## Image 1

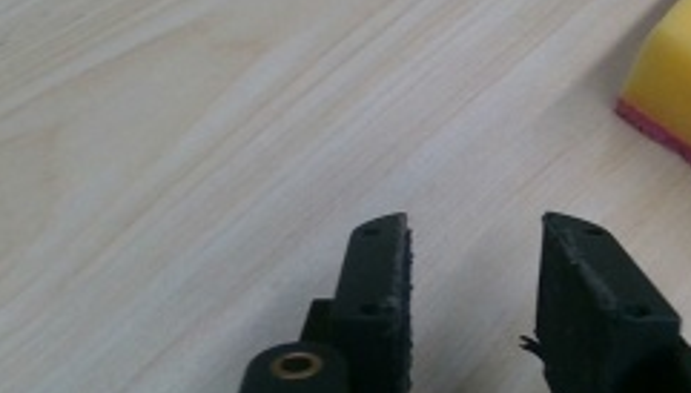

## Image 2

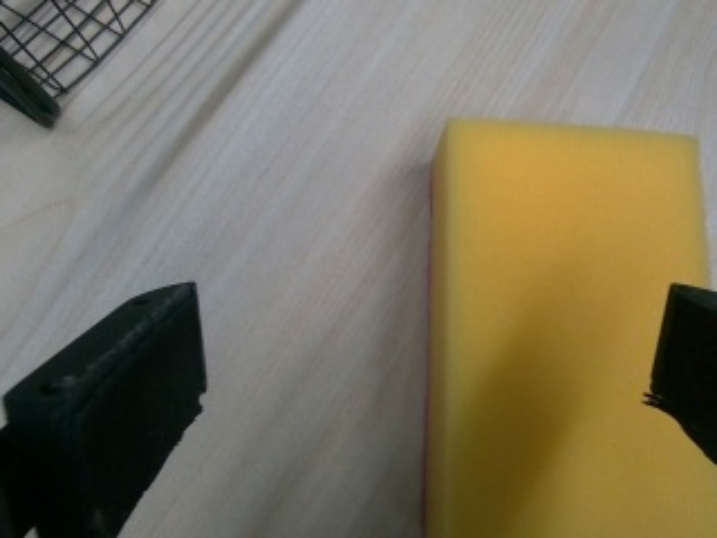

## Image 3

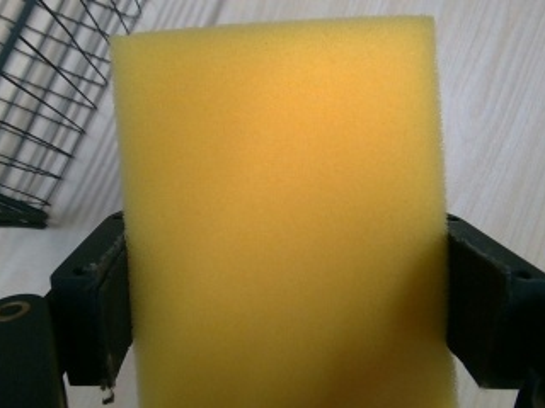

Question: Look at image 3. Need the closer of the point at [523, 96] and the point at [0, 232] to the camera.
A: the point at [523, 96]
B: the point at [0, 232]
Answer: B

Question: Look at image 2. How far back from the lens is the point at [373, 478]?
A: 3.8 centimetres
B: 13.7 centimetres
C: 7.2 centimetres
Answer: B

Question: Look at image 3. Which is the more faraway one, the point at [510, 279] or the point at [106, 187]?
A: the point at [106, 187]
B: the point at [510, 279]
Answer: A

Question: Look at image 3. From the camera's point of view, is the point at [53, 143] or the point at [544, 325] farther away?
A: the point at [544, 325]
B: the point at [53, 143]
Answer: B

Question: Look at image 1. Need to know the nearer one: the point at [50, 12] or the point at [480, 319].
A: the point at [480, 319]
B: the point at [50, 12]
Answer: A

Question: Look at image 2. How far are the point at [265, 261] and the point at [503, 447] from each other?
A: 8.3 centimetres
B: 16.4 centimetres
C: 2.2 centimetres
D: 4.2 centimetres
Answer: A

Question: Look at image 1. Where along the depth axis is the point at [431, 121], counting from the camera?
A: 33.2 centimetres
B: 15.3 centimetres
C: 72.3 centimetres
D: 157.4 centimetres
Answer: B

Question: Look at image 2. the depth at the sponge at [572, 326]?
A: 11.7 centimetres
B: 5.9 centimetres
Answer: A

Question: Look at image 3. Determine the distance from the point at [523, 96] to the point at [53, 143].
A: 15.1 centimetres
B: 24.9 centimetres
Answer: B

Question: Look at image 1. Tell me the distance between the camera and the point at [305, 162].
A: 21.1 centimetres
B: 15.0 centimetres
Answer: B

